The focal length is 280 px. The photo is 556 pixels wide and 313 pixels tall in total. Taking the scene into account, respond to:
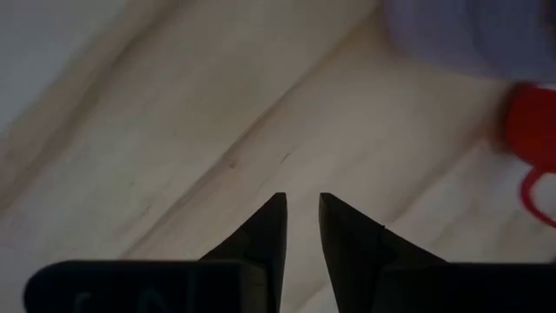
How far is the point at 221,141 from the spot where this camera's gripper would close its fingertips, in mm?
88

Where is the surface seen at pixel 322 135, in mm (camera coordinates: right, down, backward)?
(29, -17, -192)

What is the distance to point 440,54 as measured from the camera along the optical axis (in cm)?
14.5

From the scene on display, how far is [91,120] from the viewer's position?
0.514 feet

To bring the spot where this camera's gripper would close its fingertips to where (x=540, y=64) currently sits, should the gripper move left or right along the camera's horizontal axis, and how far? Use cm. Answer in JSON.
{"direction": "right", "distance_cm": 8.3}

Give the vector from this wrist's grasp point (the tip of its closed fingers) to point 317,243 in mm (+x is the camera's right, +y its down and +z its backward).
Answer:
(19, 46, -109)

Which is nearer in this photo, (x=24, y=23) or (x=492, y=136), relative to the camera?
(x=24, y=23)

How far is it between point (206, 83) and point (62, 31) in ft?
0.243

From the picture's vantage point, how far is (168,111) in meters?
0.165

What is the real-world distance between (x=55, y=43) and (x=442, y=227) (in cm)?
30.2

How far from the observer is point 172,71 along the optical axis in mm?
159

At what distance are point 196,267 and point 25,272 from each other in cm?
21.0

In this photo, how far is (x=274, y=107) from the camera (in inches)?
7.04

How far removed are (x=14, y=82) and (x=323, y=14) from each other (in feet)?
0.563

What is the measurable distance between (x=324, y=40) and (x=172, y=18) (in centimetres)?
8.9

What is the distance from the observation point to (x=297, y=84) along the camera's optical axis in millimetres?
178

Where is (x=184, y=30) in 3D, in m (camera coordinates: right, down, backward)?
(-0.053, -0.071, -0.154)

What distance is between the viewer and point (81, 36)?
144mm

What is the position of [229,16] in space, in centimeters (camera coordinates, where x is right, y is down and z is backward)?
(-2.8, -8.0, -15.8)

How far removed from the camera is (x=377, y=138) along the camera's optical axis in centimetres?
20.3

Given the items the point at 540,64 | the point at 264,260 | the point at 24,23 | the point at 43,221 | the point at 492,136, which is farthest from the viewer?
the point at 492,136

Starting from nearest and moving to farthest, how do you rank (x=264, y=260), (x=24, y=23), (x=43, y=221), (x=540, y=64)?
1. (x=264, y=260)
2. (x=540, y=64)
3. (x=24, y=23)
4. (x=43, y=221)

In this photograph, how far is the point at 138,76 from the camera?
6.12 inches

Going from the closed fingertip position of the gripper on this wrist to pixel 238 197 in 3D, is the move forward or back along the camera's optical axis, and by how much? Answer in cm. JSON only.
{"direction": "forward", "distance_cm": 8.2}

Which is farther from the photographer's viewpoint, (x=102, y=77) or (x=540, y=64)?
(x=102, y=77)

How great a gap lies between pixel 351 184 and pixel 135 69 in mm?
160

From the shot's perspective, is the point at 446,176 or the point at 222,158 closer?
the point at 222,158
